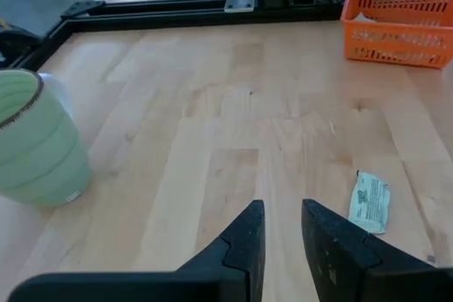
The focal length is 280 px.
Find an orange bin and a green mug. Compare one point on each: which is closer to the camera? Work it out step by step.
Orange bin: at (423, 29), depth ≈ 32.1 cm
Green mug: at (31, 159), depth ≈ 20.8 cm
Depths: 20.8 < 32.1
Answer: green mug
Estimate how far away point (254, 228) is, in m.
0.079
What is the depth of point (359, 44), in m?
0.360
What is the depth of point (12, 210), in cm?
26.5
